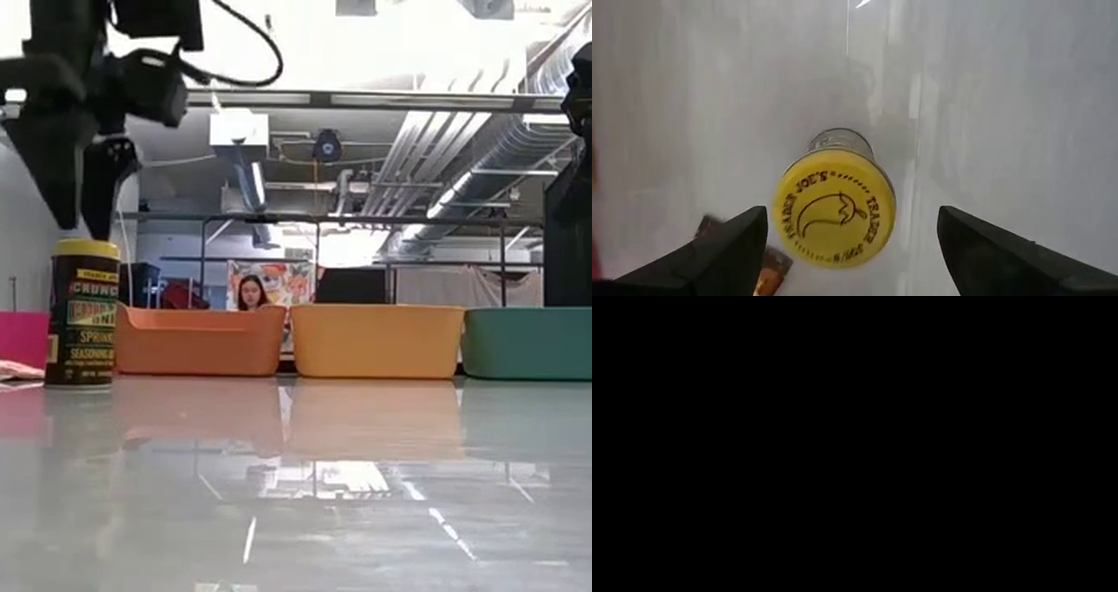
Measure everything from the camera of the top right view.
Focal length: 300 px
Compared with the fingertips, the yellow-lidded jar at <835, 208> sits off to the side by 8 mm to the left.
